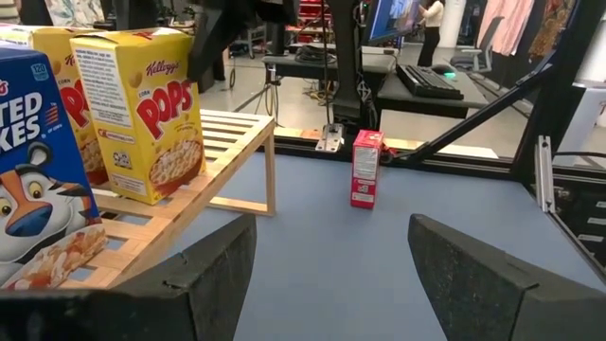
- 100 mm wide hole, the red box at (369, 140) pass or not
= yes
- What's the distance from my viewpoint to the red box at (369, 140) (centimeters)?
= 50.1
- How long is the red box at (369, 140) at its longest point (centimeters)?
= 13.1
